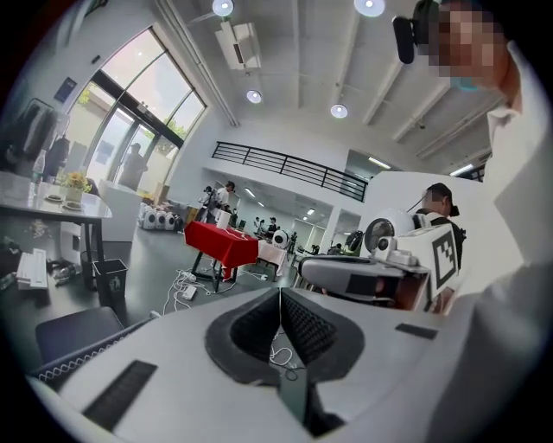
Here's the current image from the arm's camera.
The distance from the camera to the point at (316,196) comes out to 432 cm.
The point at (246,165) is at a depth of 463 cm.
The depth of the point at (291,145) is 463 cm.
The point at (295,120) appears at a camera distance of 466 cm.
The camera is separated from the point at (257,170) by 458 cm.
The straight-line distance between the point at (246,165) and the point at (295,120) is 287 cm.
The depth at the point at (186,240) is 147 cm.
